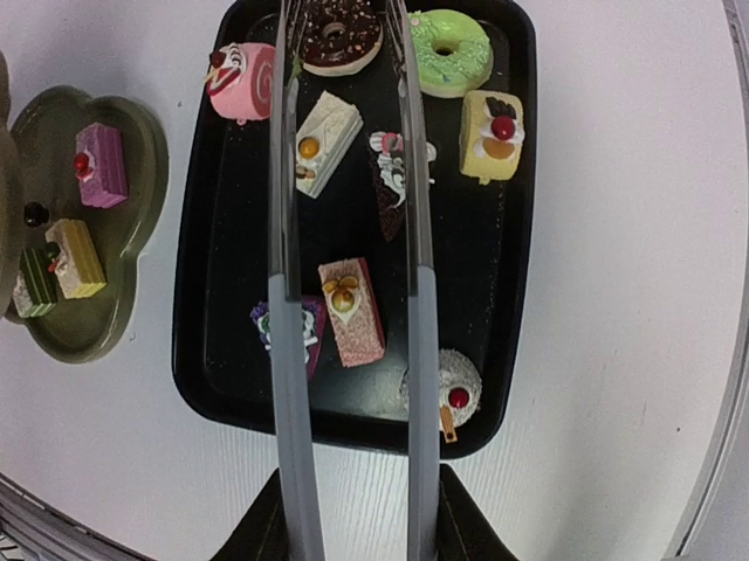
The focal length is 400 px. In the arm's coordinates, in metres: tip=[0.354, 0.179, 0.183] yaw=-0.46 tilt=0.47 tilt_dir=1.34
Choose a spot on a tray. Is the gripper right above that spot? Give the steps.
Tray: pixel (480, 222)
Going straight down, the gripper lands at: (394, 354)
Gap right in the picture ≈ 0.061 m
Gap up in the picture ≈ 0.091 m
Picture right, in the arm's axes = (cos(yaw), sin(yaw)) = (cos(-0.46), sin(-0.46)) = (0.896, -0.444)
Picture up, in the arm's axes = (-sin(yaw), cos(yaw)) = (0.444, 0.896)
Move = gap right * picture right + gap up * picture up = 0.061 * (0.896, -0.444) + 0.091 * (0.444, 0.896) = (0.095, 0.054) m
Goal = tip + move = (0.354, 0.179) + (0.095, 0.054) = (0.449, 0.233) m
Length of the move = sqrt(0.095^2 + 0.054^2) = 0.109 m
Lined up (within 0.02 m)? 0.109 >= 0.02, so no
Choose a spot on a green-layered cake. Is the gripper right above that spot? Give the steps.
Green-layered cake: pixel (35, 297)
Going straight down, the gripper lands at: (394, 354)
Gap right in the picture ≈ -0.321 m
Gap up in the picture ≈ 0.042 m
Picture right, in the arm's axes = (cos(yaw), sin(yaw)) = (cos(-0.46), sin(-0.46)) = (0.896, -0.444)
Picture up, in the arm's axes = (-sin(yaw), cos(yaw)) = (0.444, 0.896)
Move = gap right * picture right + gap up * picture up = -0.321 * (0.896, -0.444) + 0.042 * (0.444, 0.896) = (-0.269, 0.180) m
Goal = tip + move = (0.354, 0.179) + (-0.269, 0.180) = (0.085, 0.359) m
Length of the move = sqrt((-0.269)^2 + 0.180^2) = 0.324 m
Lined up (within 0.02 m)? 0.324 >= 0.02, so no
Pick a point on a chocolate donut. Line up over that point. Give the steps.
Chocolate donut: pixel (344, 29)
Going straight down, the gripper lands at: (394, 354)
Gap right in the picture ≈ -0.027 m
Gap up in the picture ≈ 0.231 m
Picture right, in the arm's axes = (cos(yaw), sin(yaw)) = (cos(-0.46), sin(-0.46)) = (0.896, -0.444)
Picture up, in the arm's axes = (-sin(yaw), cos(yaw)) = (0.444, 0.896)
Move = gap right * picture right + gap up * picture up = -0.027 * (0.896, -0.444) + 0.231 * (0.444, 0.896) = (0.078, 0.219) m
Goal = tip + move = (0.354, 0.179) + (0.078, 0.219) = (0.432, 0.398) m
Length of the move = sqrt(0.078^2 + 0.219^2) = 0.232 m
Lined up before moving (within 0.02 m)? 0.232 >= 0.02, so no
